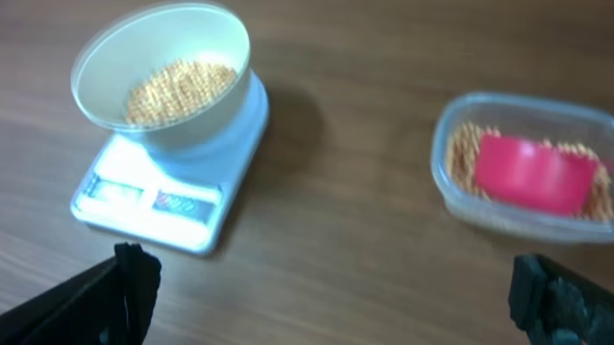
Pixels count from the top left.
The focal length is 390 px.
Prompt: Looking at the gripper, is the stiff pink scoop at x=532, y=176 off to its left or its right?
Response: Should be right.

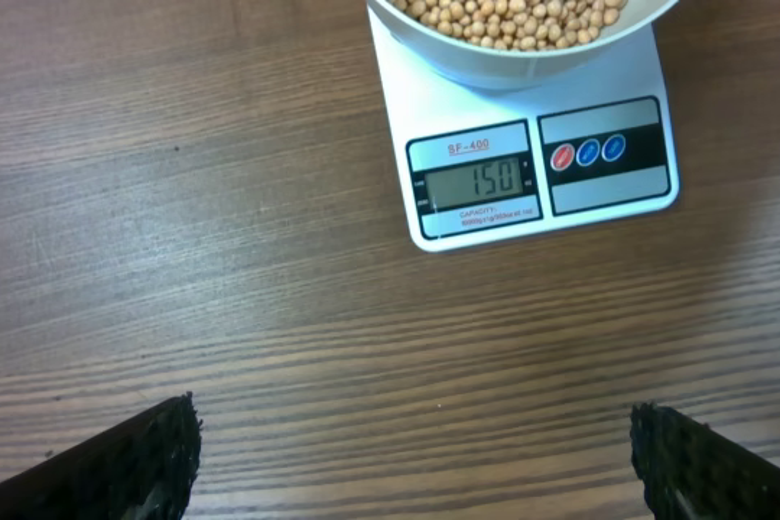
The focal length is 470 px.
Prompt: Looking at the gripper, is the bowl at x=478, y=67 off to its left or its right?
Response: Should be right.

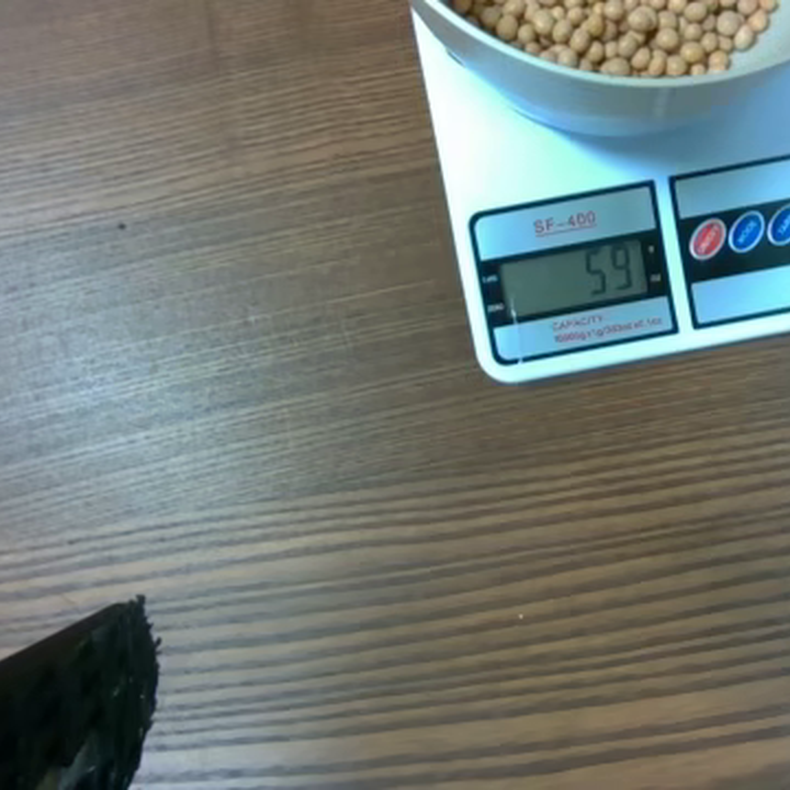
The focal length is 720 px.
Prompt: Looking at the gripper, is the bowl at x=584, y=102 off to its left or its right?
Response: Should be right.

